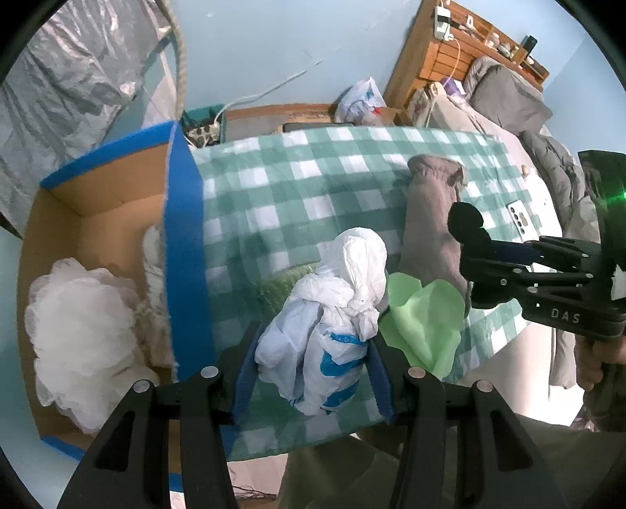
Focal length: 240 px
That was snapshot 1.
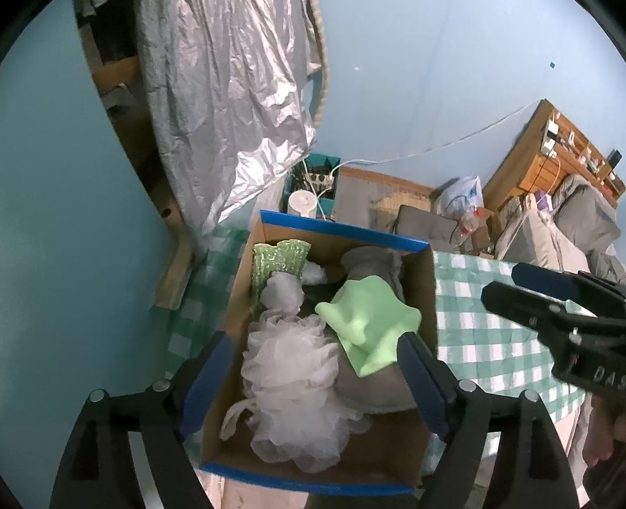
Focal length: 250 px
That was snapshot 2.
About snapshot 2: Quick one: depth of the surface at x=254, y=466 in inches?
Roughly 7.5 inches.
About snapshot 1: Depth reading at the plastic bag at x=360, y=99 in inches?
Roughly 39.8 inches.
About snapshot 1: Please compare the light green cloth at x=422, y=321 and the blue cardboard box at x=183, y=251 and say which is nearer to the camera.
The blue cardboard box.
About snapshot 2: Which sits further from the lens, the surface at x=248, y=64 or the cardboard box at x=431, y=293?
The surface at x=248, y=64.
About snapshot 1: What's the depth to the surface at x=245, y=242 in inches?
Roughly 10.2 inches.
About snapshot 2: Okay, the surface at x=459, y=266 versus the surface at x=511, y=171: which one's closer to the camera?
The surface at x=459, y=266.
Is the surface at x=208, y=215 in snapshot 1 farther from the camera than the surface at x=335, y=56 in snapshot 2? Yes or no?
No.
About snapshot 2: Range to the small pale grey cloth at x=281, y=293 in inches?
Roughly 11.7 inches.
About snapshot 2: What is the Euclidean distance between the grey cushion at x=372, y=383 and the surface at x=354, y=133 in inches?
Roughly 50.1 inches.
